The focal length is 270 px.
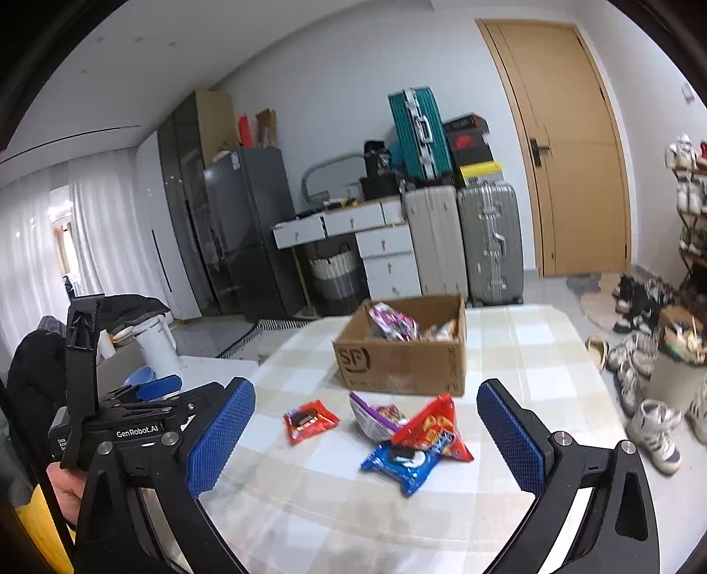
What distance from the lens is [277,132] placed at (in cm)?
218.3

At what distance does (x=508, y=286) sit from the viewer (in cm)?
161.5

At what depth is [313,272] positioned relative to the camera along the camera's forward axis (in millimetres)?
2224

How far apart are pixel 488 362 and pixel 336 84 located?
8.356 ft

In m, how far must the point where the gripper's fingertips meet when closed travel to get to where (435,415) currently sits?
0.20

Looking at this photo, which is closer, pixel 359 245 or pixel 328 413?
pixel 328 413

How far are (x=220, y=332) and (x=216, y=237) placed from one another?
950 mm

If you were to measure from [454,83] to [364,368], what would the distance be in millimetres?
2314

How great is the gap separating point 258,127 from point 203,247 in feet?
4.51

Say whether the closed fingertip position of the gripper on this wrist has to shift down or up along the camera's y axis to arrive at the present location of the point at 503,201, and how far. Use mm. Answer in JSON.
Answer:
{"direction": "up", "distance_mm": 666}

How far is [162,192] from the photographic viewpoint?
2.39 meters

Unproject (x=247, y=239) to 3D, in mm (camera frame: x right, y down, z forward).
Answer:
(-1032, -575, 2173)

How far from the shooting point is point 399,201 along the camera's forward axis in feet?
5.55

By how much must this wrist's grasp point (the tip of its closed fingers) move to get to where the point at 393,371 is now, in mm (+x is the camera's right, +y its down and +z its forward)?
(42, 66, 288)

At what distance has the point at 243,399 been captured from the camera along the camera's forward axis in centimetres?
9.1

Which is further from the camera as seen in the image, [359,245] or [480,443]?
[359,245]

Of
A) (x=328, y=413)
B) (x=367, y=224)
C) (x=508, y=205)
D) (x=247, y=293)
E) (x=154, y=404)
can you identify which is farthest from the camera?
(x=247, y=293)

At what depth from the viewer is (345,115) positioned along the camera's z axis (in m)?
1.95

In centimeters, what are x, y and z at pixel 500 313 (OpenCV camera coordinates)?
(33.1, 2.0, 60.8)

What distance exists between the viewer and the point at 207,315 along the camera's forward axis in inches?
114.88

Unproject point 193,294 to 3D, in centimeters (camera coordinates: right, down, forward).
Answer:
(-209.4, -13.8, 282.6)

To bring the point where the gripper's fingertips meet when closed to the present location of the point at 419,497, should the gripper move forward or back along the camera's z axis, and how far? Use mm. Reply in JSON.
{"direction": "forward", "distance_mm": 125}

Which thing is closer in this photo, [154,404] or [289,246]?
[154,404]

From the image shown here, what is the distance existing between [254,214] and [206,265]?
3.305 ft

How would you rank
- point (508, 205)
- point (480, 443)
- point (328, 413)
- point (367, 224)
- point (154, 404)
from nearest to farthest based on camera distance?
point (154, 404), point (480, 443), point (328, 413), point (508, 205), point (367, 224)

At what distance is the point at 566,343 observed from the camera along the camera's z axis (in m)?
0.43

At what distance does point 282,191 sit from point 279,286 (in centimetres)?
91.2
